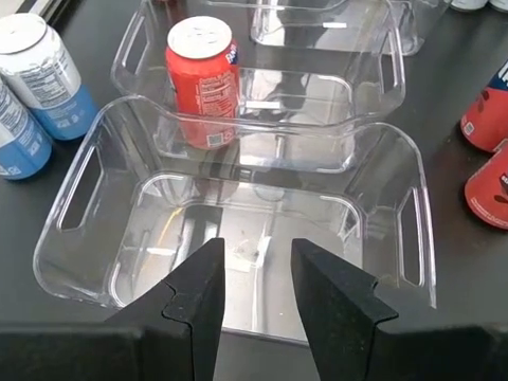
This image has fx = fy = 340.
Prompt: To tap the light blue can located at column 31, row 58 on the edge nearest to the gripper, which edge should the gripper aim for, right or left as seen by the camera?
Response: Right

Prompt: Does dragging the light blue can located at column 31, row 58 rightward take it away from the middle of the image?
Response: No

